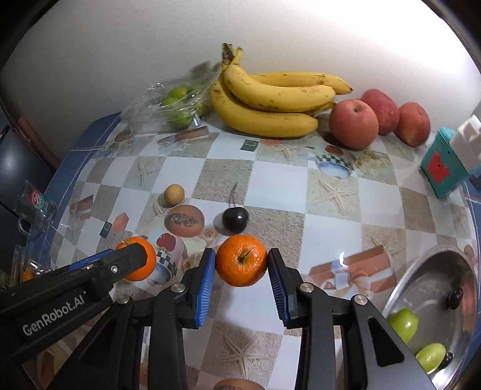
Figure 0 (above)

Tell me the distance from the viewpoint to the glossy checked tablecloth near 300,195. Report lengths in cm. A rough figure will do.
20cm
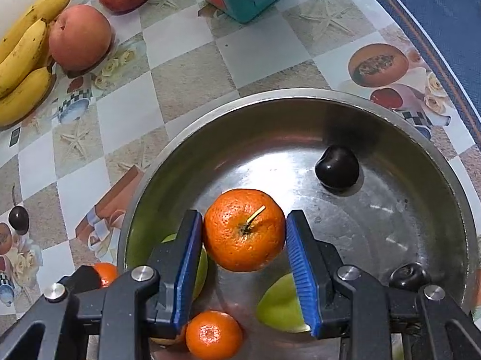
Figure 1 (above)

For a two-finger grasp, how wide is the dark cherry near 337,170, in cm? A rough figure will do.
3cm
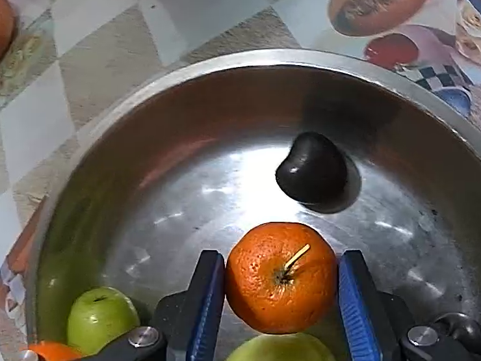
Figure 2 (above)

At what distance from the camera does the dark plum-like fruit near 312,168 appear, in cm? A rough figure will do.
16cm
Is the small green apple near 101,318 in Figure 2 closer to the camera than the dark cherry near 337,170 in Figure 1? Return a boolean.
true
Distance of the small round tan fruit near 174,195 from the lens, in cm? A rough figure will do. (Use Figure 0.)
20cm
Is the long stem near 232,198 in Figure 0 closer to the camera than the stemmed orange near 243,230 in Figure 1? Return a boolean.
false
